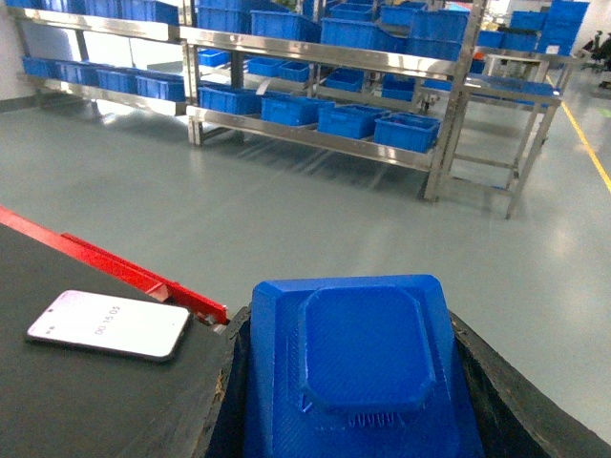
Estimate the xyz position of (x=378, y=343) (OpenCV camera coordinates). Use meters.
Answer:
(0.013, 0.021, 0.078)

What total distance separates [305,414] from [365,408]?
11 mm

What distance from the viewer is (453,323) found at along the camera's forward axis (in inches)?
3.36

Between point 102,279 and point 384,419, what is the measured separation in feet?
1.78

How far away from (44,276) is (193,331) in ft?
0.78

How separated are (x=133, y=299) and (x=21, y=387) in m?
0.14

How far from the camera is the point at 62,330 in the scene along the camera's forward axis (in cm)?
42.8

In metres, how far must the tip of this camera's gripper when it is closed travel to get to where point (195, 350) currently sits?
0.39

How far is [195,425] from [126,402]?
38.2cm

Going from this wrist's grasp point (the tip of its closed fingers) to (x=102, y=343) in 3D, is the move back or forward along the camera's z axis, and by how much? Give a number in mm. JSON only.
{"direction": "forward", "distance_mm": 319}

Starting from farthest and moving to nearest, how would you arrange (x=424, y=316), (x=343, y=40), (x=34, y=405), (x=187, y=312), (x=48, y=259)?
(x=343, y=40) → (x=48, y=259) → (x=187, y=312) → (x=34, y=405) → (x=424, y=316)

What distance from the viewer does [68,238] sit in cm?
61.5

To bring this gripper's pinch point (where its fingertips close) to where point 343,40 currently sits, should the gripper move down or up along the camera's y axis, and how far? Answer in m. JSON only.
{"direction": "up", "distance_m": 1.242}

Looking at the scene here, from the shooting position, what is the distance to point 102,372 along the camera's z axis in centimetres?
40.2

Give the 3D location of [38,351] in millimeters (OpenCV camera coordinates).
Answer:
(-300, 123, 417)

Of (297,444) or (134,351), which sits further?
(134,351)

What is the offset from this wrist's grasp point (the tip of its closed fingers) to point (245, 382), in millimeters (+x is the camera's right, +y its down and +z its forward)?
(-23, 7, -20)

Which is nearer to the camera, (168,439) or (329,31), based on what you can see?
(168,439)

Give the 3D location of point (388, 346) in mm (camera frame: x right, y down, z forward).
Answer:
(15, 22, 78)

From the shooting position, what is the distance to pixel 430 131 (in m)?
2.41

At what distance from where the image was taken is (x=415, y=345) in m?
0.08

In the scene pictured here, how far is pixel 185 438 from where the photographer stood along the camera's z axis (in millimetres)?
60

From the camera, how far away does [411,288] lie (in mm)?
88

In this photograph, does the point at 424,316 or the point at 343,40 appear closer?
the point at 424,316

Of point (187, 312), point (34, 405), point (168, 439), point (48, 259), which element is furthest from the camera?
point (48, 259)

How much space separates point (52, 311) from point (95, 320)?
0.180 feet

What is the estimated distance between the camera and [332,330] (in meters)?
0.08
